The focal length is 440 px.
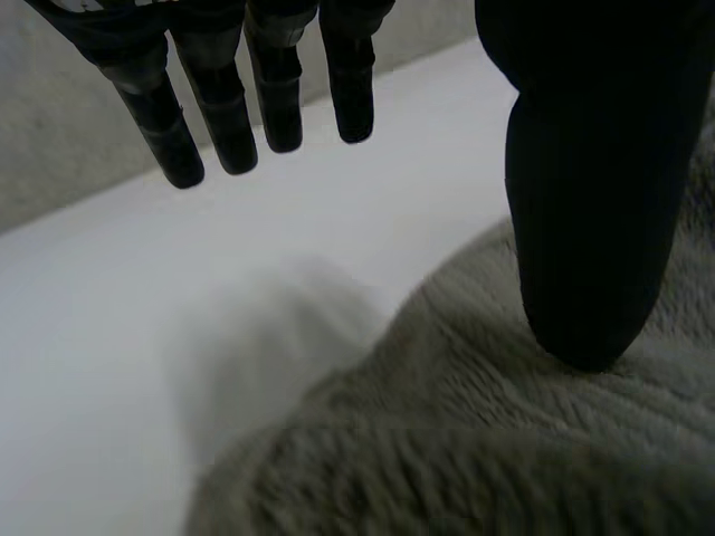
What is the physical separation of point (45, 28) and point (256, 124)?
0.27 meters

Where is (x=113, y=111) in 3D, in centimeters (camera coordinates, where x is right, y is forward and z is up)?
(-31.8, 56.4, 20.9)

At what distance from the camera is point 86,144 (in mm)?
560

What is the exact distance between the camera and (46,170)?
0.55 m

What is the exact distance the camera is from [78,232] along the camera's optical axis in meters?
0.48

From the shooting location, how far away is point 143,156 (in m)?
0.60

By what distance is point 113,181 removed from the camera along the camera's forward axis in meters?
0.59

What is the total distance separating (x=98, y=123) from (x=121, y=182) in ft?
0.26

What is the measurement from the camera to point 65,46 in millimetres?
517

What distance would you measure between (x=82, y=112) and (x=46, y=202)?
0.408 feet

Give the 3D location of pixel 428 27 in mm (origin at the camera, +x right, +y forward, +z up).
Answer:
(124, 772, 434)

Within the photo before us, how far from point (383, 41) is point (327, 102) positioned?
0.16 metres

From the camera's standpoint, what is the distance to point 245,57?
62.6 cm

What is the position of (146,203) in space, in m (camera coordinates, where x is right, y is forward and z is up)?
(-0.243, 0.501, 0.078)

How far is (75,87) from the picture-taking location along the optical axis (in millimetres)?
534

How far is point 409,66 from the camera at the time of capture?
762 mm
